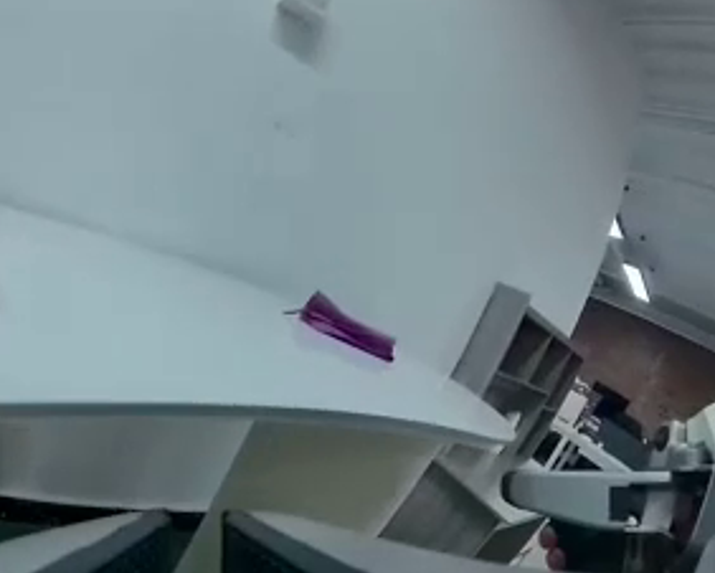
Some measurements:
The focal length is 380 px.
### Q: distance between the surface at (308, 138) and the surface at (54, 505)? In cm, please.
103.9 cm

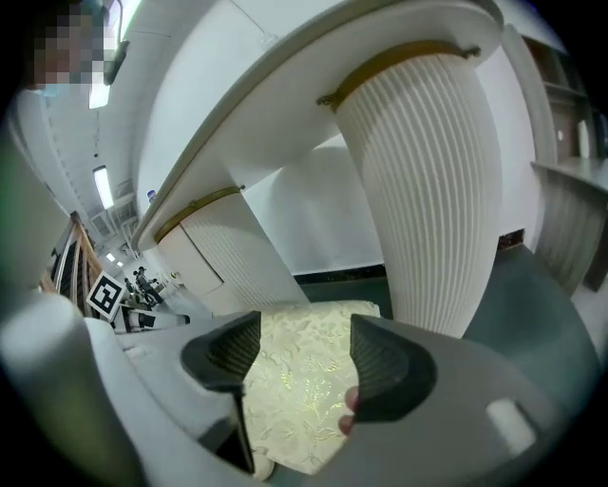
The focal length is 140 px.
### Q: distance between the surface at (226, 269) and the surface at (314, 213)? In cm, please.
46.7 cm

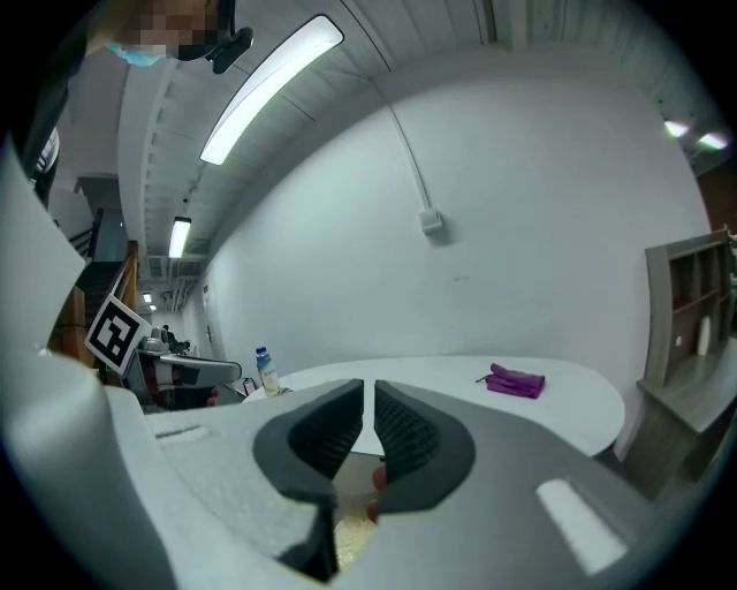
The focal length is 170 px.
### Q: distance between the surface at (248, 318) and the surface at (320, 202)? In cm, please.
139.5 cm

